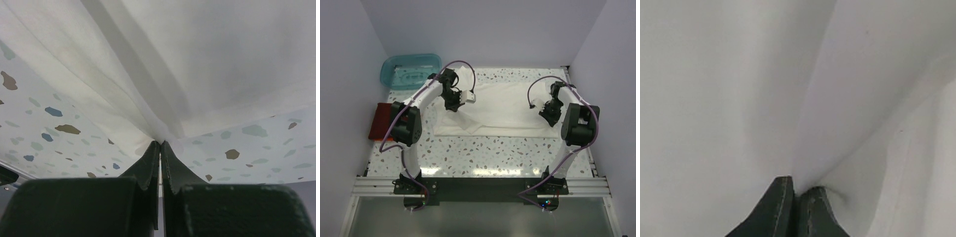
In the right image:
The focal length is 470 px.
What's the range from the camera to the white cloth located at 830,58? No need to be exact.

Around 8 in.

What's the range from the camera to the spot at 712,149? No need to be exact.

Around 9 in.

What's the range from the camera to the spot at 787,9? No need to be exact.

Around 8 in.

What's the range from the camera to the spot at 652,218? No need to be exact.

Around 10 in.

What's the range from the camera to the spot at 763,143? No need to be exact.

Around 9 in.

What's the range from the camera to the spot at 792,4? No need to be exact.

Around 8 in.

